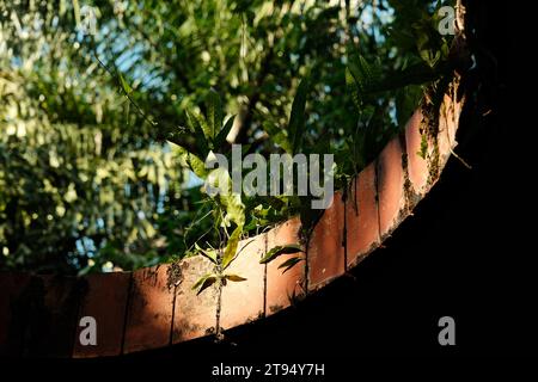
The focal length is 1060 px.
Compute the depth of the brick at pixel (361, 216) in camera coordinates. Answer in feet. Say it as you would aloud.

Seven feet

Which is the more faraway one, the green leaf at pixel (298, 117) or the spot at pixel (501, 211)?

The green leaf at pixel (298, 117)

Distance of the spot at pixel (359, 159) from the lens, in feet? Say it as you would aloud.

Seven feet

distance camera the spot at pixel (73, 299)
Answer in feet. Say it as you would aloud.

Seven feet

please estimate depth for the spot at pixel (433, 303)
Answer in feet. Say it as you would aloud.

Seven feet

